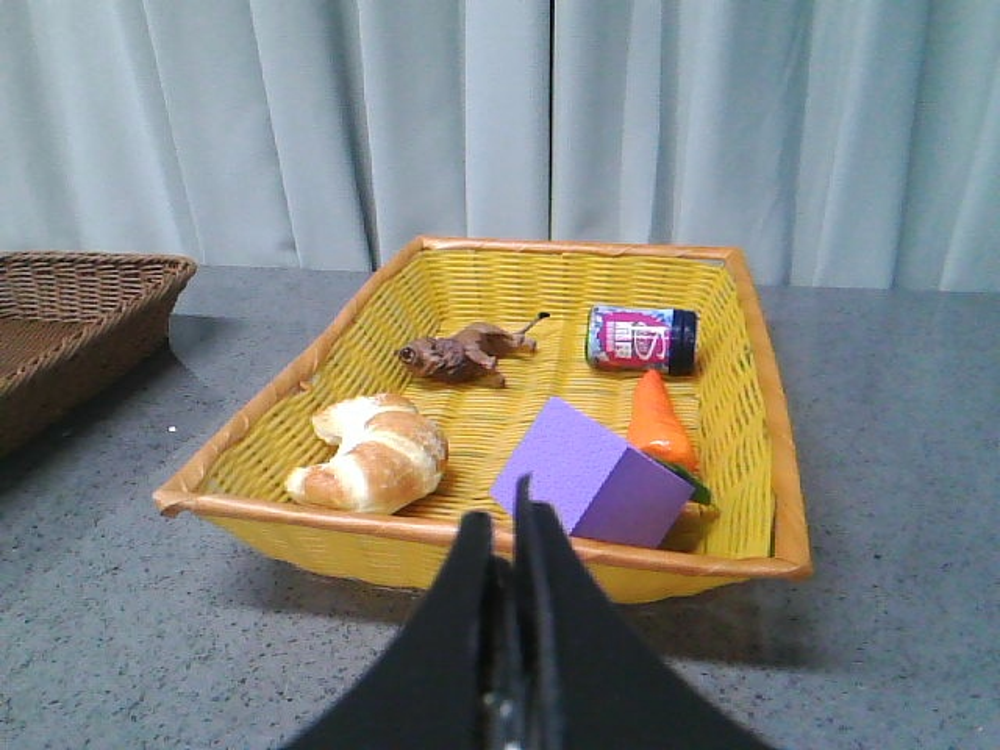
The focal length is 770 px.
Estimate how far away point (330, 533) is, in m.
0.340
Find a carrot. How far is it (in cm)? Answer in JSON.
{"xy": [658, 433], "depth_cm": 43.4}
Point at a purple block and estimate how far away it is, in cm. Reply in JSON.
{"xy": [610, 492], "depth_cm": 34.2}
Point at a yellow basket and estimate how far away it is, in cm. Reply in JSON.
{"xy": [446, 282], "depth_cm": 67.0}
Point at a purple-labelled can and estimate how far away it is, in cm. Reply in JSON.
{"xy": [627, 336], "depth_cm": 55.4}
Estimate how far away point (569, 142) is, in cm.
73.4
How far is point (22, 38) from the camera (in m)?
0.801
